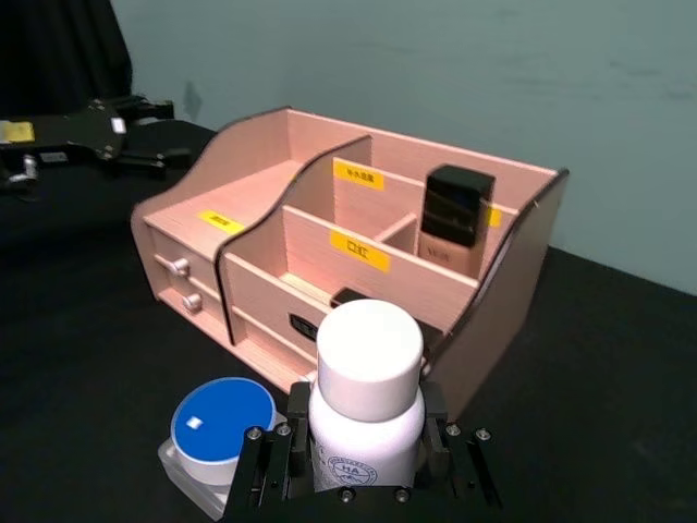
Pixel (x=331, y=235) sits 29.8 centimetres from the camera.
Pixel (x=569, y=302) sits 38.7 centimetres from the camera.
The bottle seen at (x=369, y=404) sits 12.7 centimetres from the camera.
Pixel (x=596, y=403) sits 29.6 centimetres from the camera.
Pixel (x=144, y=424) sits 28.6 centimetres from the camera.
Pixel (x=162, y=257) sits 36.9 centimetres from the camera.
